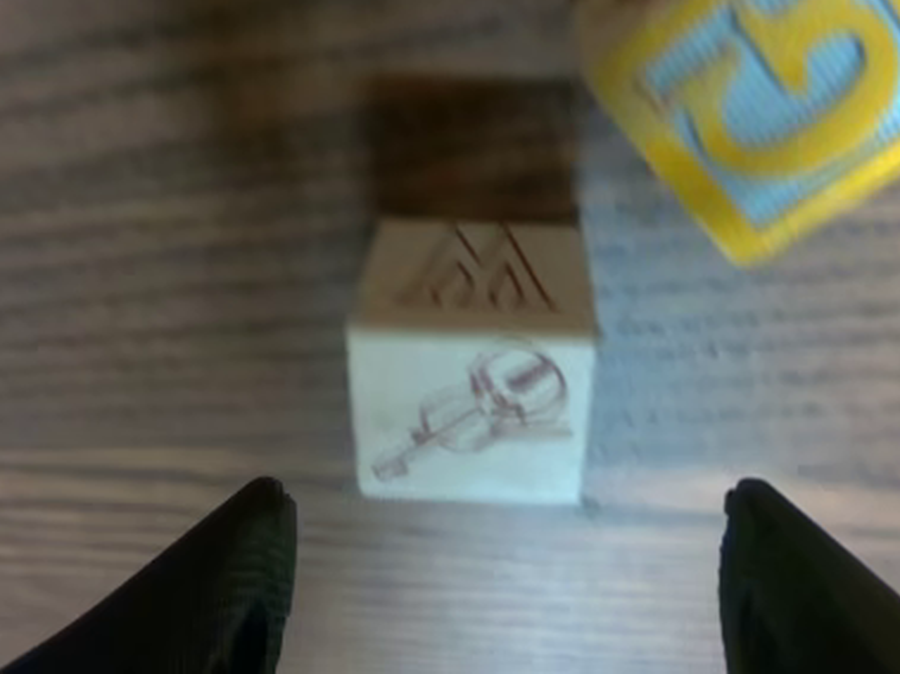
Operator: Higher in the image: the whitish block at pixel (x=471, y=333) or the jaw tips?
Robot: the whitish block at pixel (x=471, y=333)
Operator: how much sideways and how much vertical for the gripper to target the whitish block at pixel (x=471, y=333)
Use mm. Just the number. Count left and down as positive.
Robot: (+2, -23)
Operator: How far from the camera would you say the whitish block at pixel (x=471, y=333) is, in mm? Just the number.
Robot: 92
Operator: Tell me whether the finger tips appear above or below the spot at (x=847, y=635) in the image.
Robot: above
